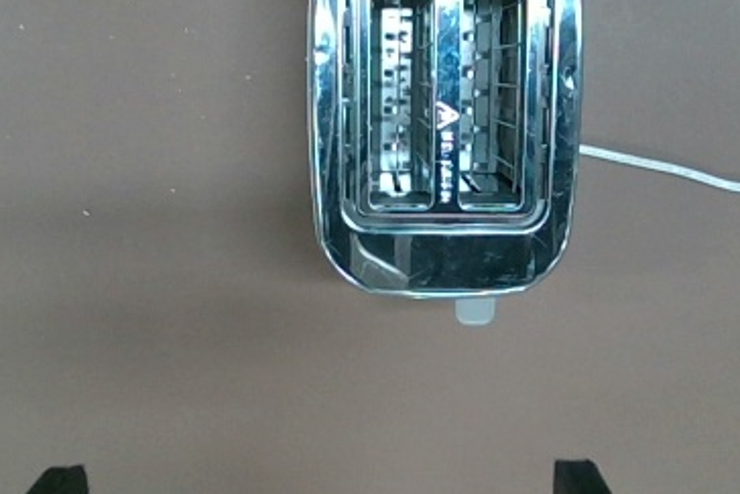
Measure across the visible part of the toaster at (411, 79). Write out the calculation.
Real size ~ 15.3 cm
Edges: (310, 79), (580, 79)
Apparent size = 580 - 310 = 270 px
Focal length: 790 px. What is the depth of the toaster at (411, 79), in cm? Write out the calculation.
Depth = focal length * real size / apparent size = 790 * 15.3 / 270 = 44.8 cm
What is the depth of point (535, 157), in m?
0.457
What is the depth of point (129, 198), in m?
0.638
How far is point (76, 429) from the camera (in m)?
0.665
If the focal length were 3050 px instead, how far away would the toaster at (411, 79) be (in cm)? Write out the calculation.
Depth = focal length * real size / apparent size = 3050 * 15.3 / 270 = 172.8 cm
